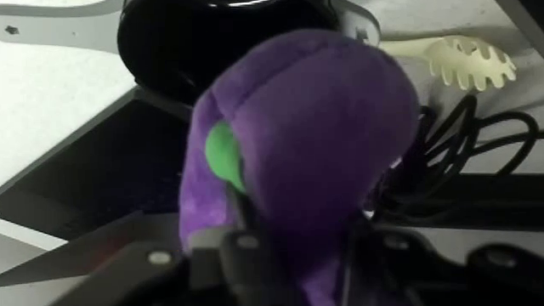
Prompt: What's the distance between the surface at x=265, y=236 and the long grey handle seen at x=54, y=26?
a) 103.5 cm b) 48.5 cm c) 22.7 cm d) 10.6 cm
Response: c)

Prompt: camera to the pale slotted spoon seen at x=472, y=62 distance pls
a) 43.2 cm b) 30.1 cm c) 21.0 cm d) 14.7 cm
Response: a)

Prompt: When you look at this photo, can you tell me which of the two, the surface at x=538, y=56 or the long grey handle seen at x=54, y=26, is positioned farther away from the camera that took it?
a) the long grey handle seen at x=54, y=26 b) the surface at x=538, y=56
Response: b)

